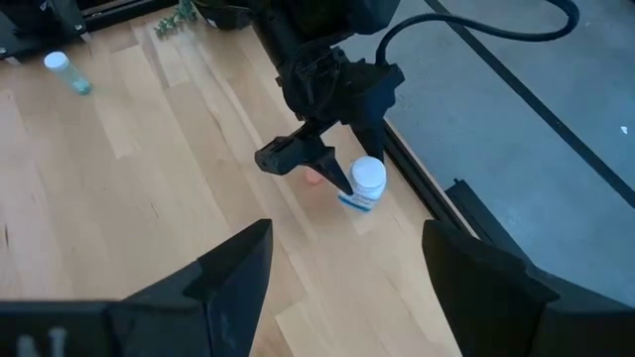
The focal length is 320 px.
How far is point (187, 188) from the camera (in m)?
0.433
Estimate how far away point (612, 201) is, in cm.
144.9
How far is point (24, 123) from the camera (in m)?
0.456
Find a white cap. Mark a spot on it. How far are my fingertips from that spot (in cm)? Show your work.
Where the fingertips would meet: at (346, 231), depth ≈ 10.9 cm
White cap: at (56, 59), depth ≈ 43.0 cm
Forward = object depth - fingertip depth = 43.0 - 10.9 = 32.1 cm
Right of the fingertips ≈ -36.1 cm
Down from the fingertips ≈ -17.6 cm
Total distance = sqrt(forward^2 + right^2 + down^2) = sqrt(32.1^2 + (-36.1)^2 + (-17.6)^2) = 51.4 cm
